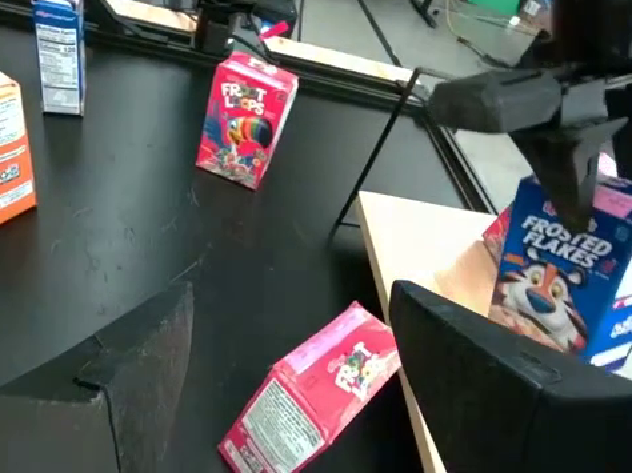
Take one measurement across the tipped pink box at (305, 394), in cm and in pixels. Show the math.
Actual size ≈ 4.2 cm
Edge pixels: (274, 366), (344, 429)
Size in pixels = √((344 − 274)² + (429 − 366)²) = 94 px
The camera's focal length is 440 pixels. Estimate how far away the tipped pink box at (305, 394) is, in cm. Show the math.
Depth = focal length × actual size / size in pixels = 440 × 4.2 / 94 = 19.7 cm
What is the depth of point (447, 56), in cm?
347.9
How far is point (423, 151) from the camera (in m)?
0.642
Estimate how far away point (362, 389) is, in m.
0.205
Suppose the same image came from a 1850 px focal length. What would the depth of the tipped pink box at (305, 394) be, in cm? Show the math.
Depth = focal length × actual size / size in pixels = 1850 × 4.2 / 94 = 82.7 cm
